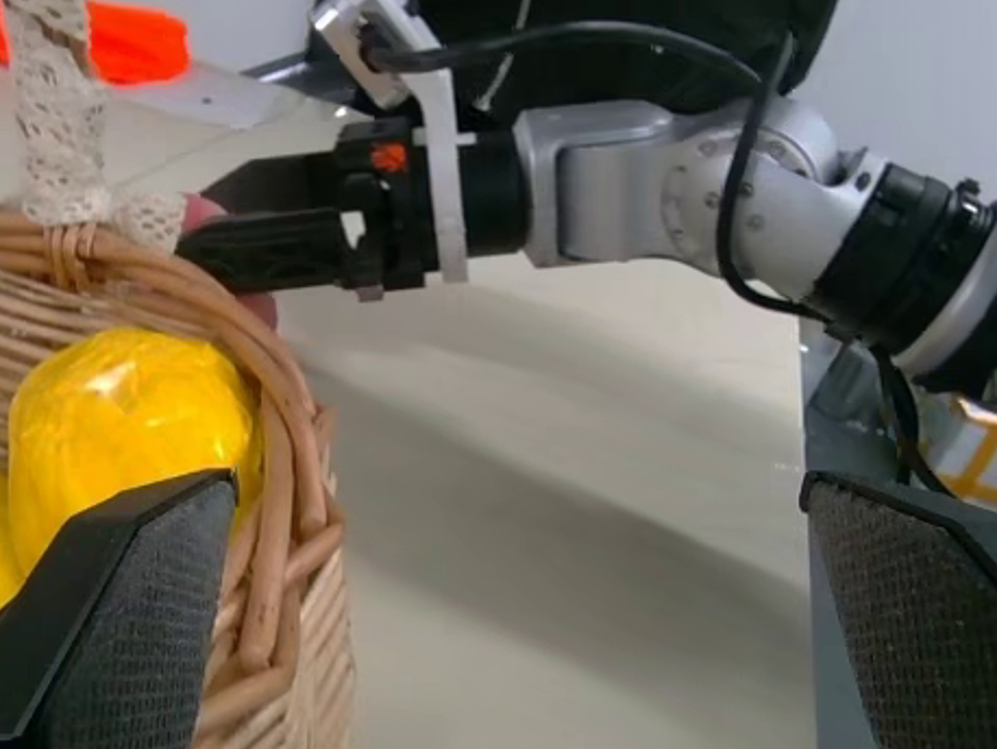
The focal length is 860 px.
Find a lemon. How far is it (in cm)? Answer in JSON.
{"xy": [127, 410], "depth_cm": 16.1}
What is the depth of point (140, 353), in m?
0.170
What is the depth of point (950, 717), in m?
0.074
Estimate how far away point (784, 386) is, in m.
0.463
